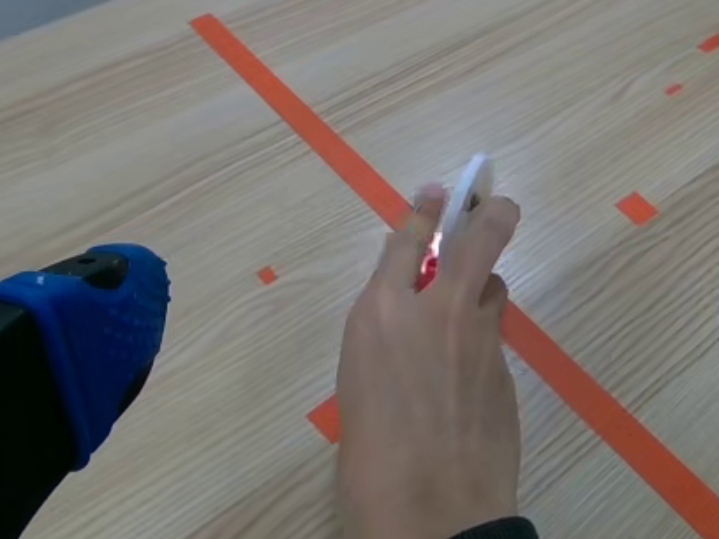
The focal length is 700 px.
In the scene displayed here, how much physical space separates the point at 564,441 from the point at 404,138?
212 mm

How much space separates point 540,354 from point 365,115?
0.198 metres

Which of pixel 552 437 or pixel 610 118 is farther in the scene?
pixel 610 118

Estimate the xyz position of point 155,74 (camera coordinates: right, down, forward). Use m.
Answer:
(-0.139, -0.134, 0.478)

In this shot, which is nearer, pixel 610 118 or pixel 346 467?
pixel 346 467

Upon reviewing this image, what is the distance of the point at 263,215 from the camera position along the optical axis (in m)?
0.401

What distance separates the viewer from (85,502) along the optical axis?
308mm

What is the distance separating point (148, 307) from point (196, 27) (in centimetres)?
45.0

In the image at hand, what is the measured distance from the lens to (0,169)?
0.425 meters

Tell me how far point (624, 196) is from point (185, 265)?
0.256 meters

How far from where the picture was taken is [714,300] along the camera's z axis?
35.9 cm

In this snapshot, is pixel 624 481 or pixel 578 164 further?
pixel 578 164

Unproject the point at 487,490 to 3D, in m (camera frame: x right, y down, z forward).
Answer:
(0.042, 0.073, 0.229)

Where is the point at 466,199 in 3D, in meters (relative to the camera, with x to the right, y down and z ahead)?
(0.045, -0.030, 0.292)

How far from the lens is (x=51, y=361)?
3.57 inches

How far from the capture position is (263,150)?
432 millimetres

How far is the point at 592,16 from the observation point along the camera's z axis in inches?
20.13

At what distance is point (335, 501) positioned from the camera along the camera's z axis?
0.998ft

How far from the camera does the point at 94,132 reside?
0.443 meters

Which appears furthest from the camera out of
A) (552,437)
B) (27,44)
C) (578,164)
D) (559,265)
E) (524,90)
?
(27,44)

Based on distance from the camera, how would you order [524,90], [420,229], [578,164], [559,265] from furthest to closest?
[524,90] → [578,164] → [559,265] → [420,229]

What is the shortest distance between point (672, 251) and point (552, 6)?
0.240m

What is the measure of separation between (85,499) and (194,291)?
0.113 metres
